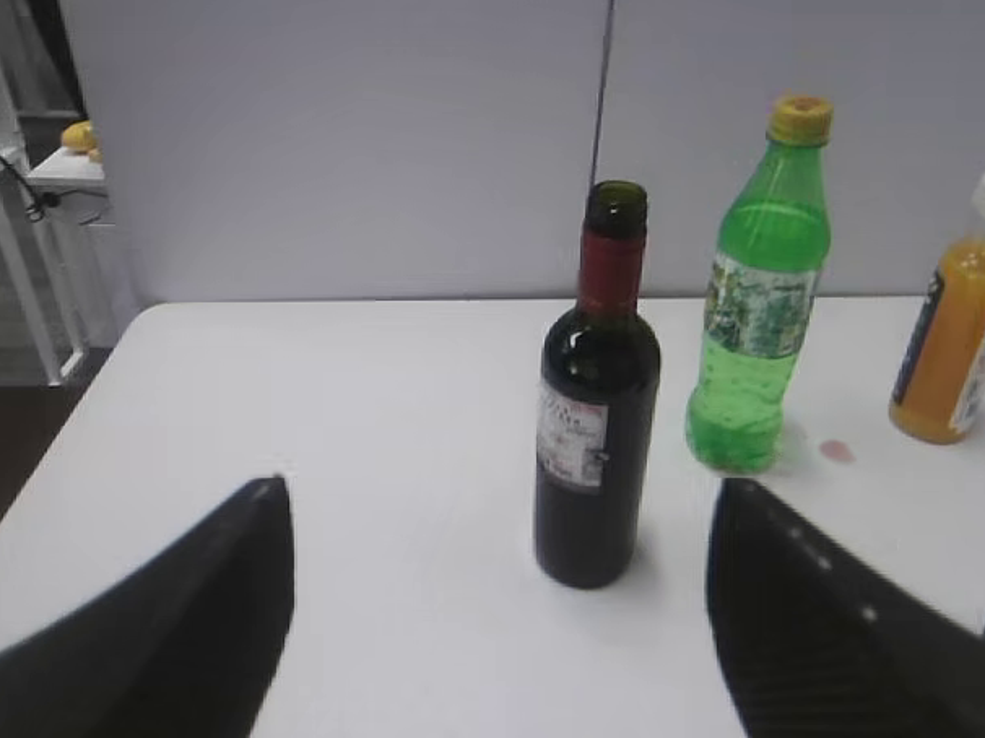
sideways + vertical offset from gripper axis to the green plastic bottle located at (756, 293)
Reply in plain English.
The sideways and vertical offset from the gripper's axis to the green plastic bottle located at (756, 293) is 15.1 cm right and 7.1 cm down.

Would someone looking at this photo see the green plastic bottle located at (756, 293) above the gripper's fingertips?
Yes.

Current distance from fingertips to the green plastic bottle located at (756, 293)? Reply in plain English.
Measured from the fingertips, the green plastic bottle located at (756, 293) is 37.1 cm away.

